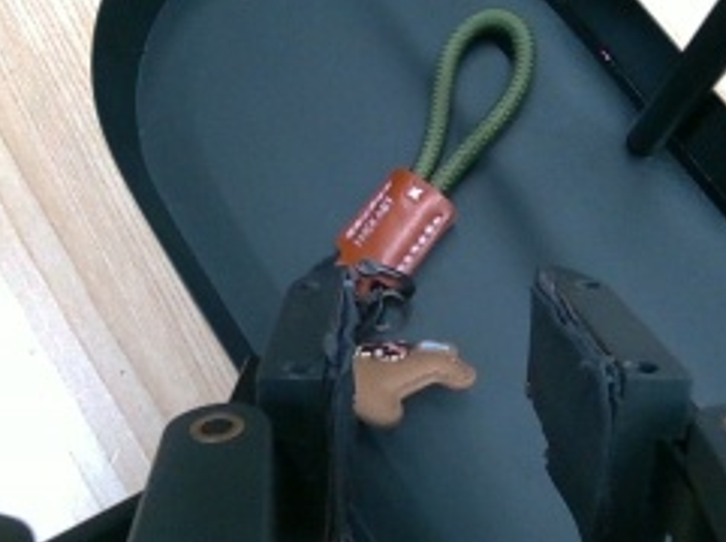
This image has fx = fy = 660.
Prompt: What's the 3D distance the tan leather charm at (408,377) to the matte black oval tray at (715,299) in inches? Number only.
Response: 3.8

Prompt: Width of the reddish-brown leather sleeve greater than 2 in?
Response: No.

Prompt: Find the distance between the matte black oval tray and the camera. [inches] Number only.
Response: 7.8

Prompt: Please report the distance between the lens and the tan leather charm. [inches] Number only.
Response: 7.5

